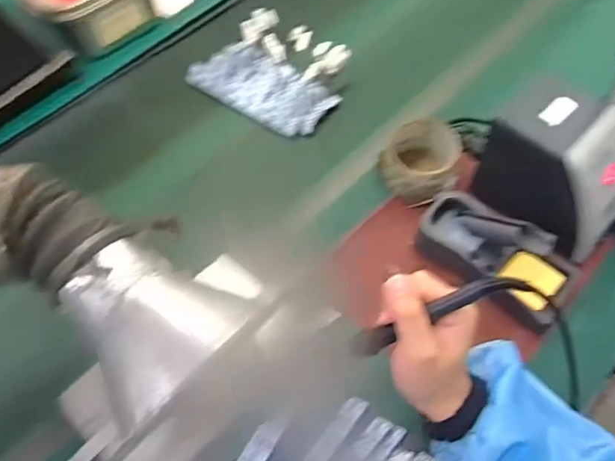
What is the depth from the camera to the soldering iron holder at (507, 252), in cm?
53.5
